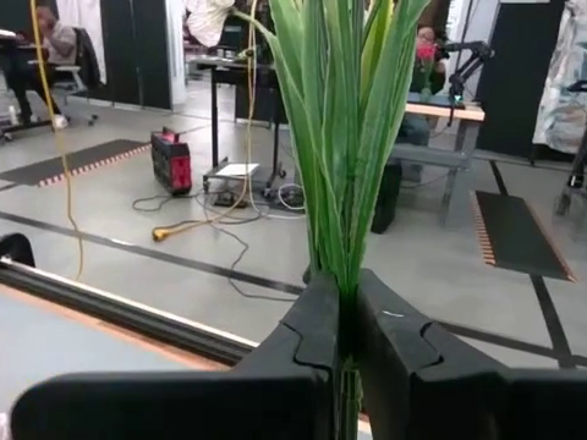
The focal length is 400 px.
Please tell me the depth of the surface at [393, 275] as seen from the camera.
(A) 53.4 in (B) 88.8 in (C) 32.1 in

(B) 88.8 in

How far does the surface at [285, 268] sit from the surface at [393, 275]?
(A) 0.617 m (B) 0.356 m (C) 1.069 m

(A) 0.617 m

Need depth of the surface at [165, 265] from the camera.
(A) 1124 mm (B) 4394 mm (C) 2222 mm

(C) 2222 mm

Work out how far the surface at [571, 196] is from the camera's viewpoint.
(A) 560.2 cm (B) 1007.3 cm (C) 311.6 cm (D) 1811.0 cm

(C) 311.6 cm

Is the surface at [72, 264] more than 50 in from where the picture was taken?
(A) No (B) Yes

(B) Yes

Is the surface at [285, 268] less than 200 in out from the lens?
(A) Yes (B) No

(A) Yes

